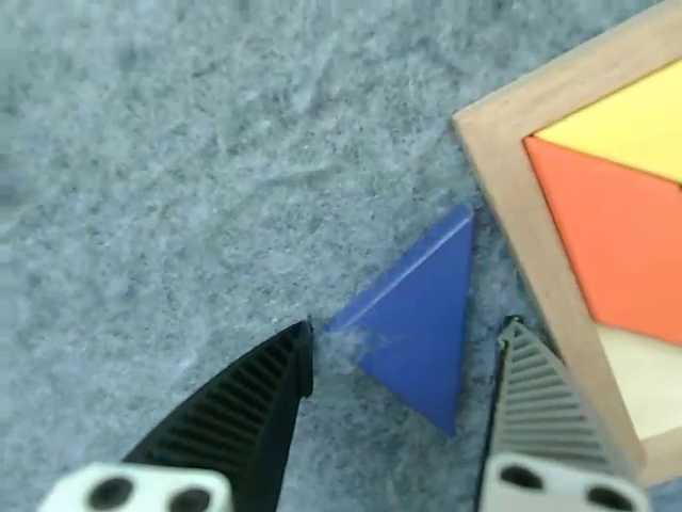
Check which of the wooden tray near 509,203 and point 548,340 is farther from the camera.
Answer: point 548,340
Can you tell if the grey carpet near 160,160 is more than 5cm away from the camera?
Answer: yep
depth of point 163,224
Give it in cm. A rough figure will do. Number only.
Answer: 12
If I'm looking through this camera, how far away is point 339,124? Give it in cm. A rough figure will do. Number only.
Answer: 10
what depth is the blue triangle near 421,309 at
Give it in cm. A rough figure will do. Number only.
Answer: 12
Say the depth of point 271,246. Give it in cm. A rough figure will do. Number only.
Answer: 12
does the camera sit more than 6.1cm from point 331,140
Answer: yep
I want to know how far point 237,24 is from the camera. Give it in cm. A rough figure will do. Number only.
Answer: 10
